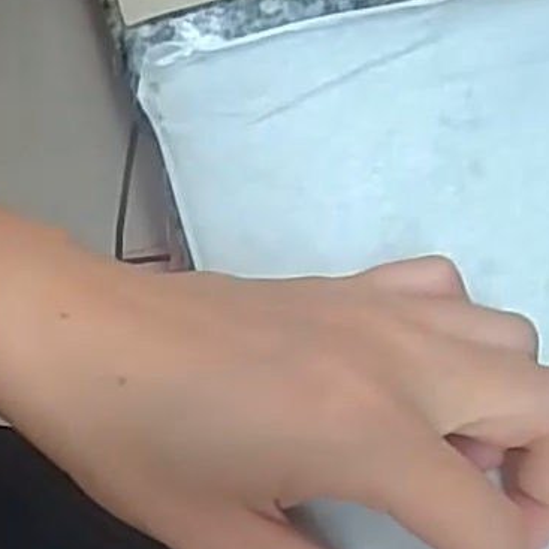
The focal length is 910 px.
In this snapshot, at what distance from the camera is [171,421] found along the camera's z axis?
6.77 inches

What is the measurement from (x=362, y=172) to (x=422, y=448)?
9.7 centimetres

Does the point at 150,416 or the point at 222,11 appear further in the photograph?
the point at 222,11

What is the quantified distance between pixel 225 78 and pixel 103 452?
0.378ft

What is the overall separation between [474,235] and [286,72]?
66 millimetres

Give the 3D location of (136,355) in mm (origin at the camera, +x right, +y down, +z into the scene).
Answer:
(-27, 16, 178)

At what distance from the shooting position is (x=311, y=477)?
0.170 meters

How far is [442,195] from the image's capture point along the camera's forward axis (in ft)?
0.795

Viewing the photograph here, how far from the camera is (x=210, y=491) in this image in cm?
17.3

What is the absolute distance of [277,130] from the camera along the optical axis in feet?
0.815

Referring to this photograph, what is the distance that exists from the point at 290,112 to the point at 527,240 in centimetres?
7.0

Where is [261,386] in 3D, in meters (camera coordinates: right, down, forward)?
(-0.003, 0.021, 0.171)

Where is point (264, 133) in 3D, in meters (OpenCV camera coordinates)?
(-0.003, -0.036, 0.248)

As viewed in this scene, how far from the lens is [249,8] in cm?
26.2

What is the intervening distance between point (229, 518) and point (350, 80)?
12.8cm

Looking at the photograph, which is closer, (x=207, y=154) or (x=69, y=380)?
(x=69, y=380)

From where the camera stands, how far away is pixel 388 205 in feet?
0.794

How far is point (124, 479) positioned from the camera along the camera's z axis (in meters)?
0.177

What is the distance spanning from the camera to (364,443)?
167mm

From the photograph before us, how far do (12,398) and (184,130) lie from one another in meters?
0.095

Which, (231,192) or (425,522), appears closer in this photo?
(425,522)
